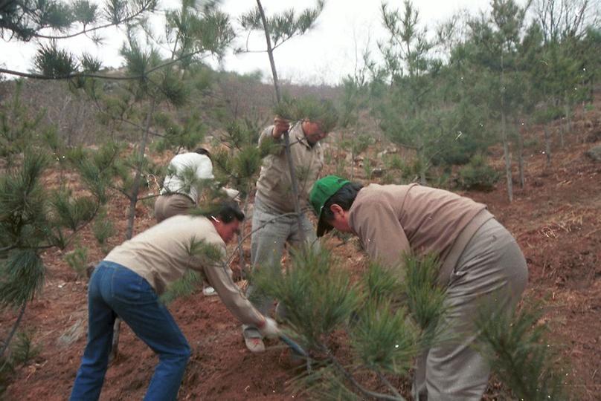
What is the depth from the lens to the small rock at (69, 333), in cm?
398.8
